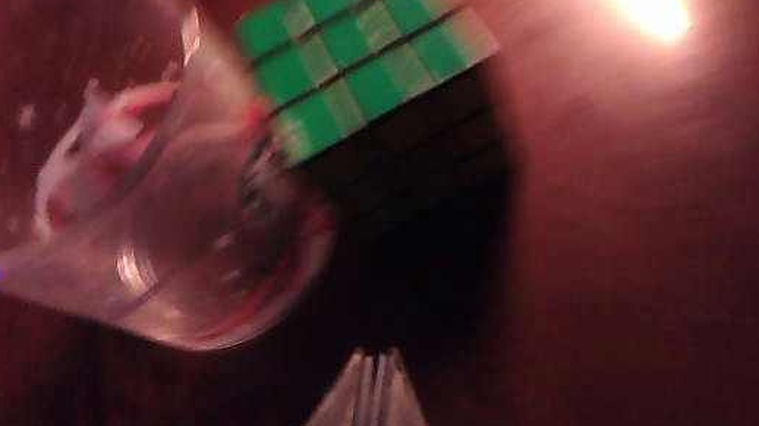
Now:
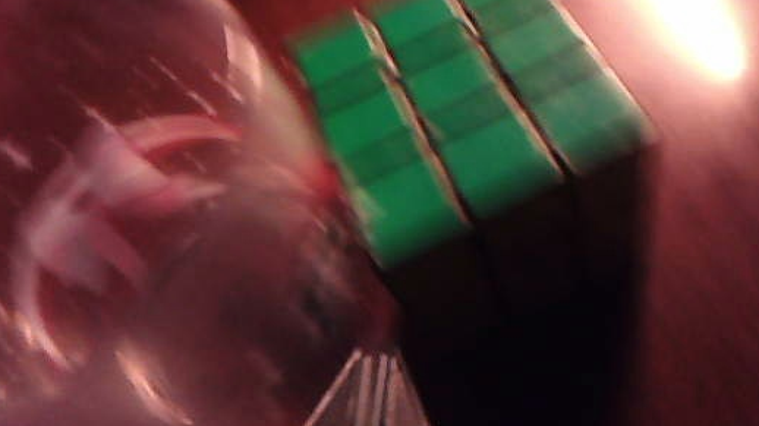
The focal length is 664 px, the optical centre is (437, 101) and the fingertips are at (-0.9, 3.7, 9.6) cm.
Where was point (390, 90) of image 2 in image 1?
[311, 56]
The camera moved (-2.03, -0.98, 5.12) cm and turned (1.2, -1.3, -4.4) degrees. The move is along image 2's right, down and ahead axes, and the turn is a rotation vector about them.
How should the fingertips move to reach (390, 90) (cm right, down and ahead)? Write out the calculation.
Same point in image 1: (311, 56)
Lens distortion: small
Corrected for the turn = (311, 56) rotated by (-1.2, 1.3, 4.4) degrees = (330, 61)
Shift in x = 330 - 390 = -60 px
Pixels from centre = 330 - 437 = -107 px
Depth = (focal length * move right - pixels from centre * move ahead) / shift = (664 * (-2.03) - (-107) * 5.12) / (-60) = (-1347.92 - (-547.84)) / (-60) = -800.08 / (-60) = 13.3 cm
Right of the camera = (x - centre x) * depth / focal length = (390 - 437) * 13.3 / 664 = -0.9 cm
Down from the camera = (y - centre y) * depth / focal length = (90 - 101) * 13.3 / 664 = -0.2 cm
From the fingertips = (right, down, depth) - fingertips = (-0.9, -0.2, 13.3) - (-0.9, 3.7, 9.6) = (0.0, -3.9, 3.7) cm
Between the fingers? no
